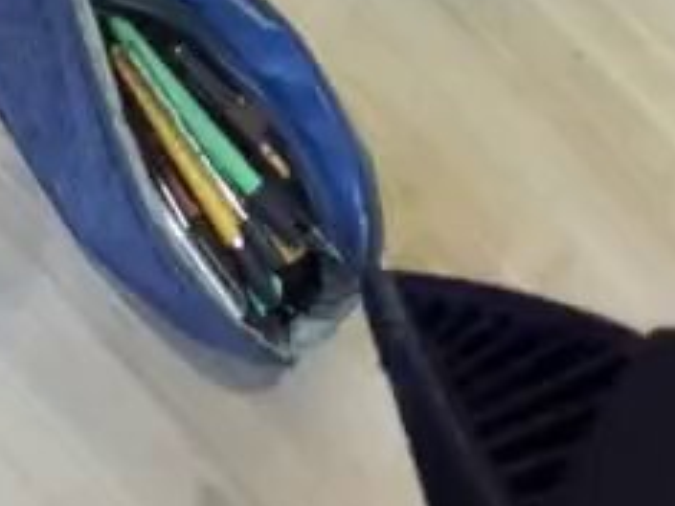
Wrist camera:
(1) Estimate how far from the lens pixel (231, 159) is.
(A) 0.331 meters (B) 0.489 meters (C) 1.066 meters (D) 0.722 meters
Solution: B
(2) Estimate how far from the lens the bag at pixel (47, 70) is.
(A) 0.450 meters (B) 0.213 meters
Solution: A
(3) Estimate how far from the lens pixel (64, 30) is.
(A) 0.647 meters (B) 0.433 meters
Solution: B
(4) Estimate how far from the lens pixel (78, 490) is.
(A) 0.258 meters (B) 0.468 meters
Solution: B
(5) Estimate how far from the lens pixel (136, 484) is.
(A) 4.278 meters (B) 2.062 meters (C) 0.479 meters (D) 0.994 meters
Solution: C
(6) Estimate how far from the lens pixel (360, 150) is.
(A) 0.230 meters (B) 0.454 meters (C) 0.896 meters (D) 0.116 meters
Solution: B
